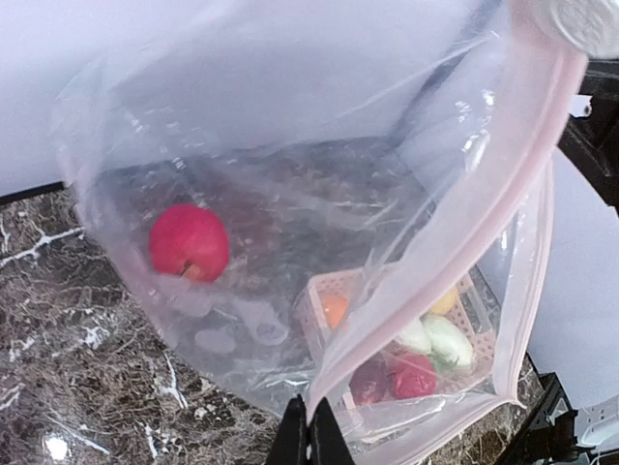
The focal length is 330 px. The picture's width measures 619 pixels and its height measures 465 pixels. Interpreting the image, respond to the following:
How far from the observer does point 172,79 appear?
42.9 cm

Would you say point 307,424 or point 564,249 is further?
point 564,249

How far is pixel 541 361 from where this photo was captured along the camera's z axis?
0.607 m

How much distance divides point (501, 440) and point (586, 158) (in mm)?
580

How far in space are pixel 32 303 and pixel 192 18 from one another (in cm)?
42.6

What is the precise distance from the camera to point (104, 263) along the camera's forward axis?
39.6 centimetres

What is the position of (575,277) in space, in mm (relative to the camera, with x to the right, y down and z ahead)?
(571, 91, 521)

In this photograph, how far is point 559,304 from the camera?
1.835ft

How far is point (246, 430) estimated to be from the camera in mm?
347

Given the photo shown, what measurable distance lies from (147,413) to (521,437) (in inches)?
24.85

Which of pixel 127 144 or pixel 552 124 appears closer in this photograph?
pixel 552 124

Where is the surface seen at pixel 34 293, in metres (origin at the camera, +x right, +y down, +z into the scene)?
(-0.349, 0.078, 0.332)

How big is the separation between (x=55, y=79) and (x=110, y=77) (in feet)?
0.257

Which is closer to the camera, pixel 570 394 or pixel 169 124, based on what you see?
pixel 169 124

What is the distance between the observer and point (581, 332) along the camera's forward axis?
51.7 centimetres

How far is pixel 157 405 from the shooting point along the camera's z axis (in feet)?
1.073

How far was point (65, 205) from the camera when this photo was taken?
1.351 feet

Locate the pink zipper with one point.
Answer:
(455, 233)
